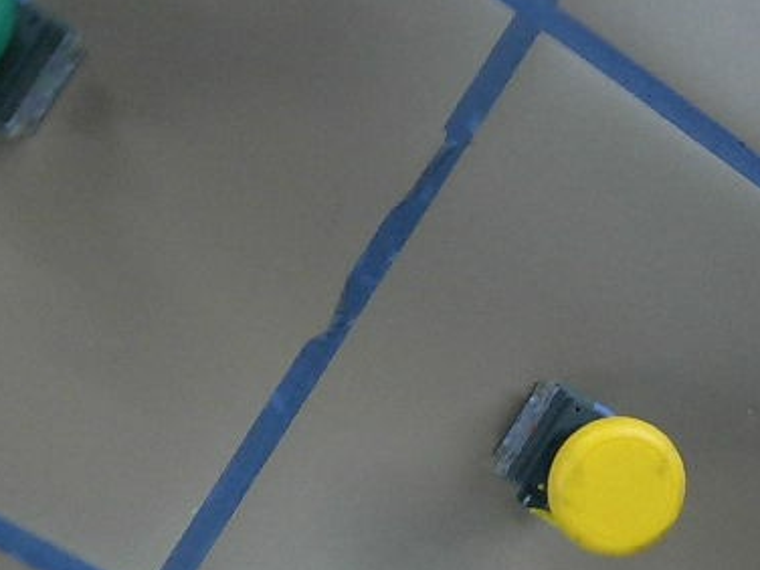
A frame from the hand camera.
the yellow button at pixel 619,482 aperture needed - 3.9 centimeters
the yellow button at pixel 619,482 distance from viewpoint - 26.0 centimeters
